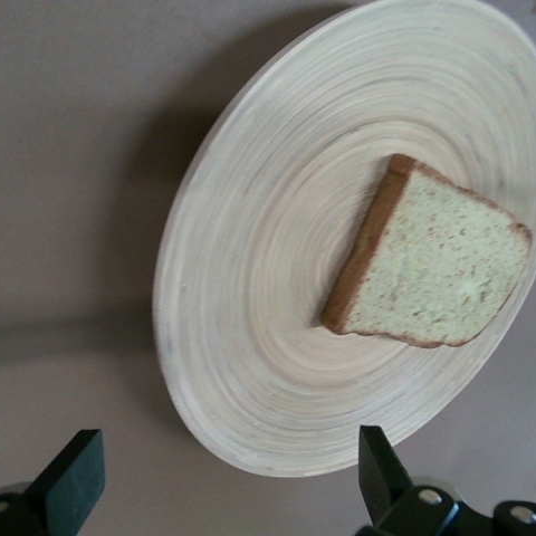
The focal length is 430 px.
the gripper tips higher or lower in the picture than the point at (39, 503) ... Higher
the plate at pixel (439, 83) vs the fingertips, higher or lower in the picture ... Higher
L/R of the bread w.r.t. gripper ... Right
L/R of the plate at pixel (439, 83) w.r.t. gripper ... Right
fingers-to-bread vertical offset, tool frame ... Up: 6 centimeters
